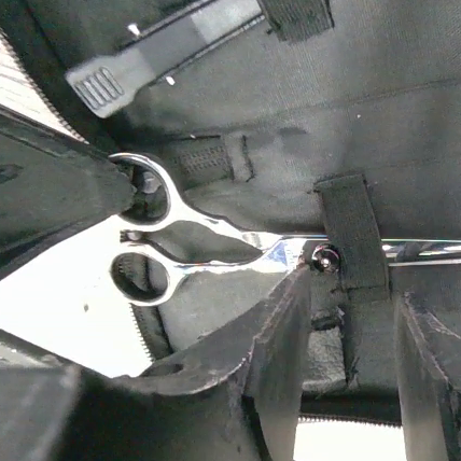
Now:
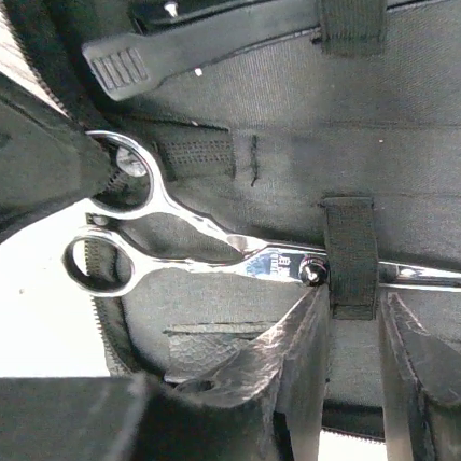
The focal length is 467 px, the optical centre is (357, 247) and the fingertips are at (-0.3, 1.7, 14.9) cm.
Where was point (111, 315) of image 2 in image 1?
[150, 326]
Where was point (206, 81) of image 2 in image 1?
[188, 89]
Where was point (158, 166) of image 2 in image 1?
[171, 177]
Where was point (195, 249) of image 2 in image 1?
[219, 251]
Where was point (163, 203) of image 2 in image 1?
[181, 211]
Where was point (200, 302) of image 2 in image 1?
[226, 304]
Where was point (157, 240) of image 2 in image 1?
[190, 247]
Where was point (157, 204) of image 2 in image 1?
[176, 212]
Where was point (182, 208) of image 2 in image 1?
[199, 213]
